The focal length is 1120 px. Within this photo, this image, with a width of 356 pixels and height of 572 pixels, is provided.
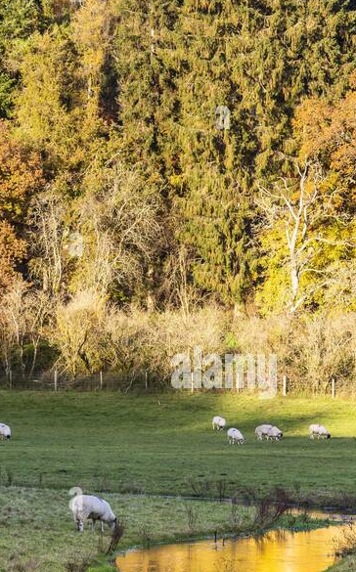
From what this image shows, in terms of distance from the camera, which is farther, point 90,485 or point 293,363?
point 293,363

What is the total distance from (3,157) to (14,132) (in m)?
5.76

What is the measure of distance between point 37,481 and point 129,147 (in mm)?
45783

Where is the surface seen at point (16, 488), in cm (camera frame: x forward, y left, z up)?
(3148, 458, -571)

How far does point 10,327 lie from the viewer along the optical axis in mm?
64991

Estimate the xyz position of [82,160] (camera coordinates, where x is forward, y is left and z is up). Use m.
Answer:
(75.48, 6.23, 8.12)

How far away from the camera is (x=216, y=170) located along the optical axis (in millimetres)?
72249

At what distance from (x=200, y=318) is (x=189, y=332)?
156cm

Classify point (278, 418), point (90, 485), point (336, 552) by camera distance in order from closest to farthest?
point (336, 552) < point (90, 485) < point (278, 418)

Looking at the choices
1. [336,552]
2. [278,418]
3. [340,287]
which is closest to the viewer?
[336,552]

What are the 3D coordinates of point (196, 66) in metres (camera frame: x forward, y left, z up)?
(74.49, -1.21, 14.00)

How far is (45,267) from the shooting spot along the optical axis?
7026cm

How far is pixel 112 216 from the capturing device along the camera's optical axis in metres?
71.5

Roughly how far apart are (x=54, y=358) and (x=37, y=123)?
57.3 feet

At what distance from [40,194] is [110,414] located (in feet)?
69.1

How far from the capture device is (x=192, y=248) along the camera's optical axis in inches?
2919

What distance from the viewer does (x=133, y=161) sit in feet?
249

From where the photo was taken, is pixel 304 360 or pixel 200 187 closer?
pixel 304 360

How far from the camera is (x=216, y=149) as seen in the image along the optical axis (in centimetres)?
7279

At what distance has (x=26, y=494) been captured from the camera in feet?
99.2

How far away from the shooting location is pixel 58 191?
72.5 metres

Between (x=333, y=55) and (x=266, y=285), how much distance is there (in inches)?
591

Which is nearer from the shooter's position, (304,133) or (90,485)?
(90,485)
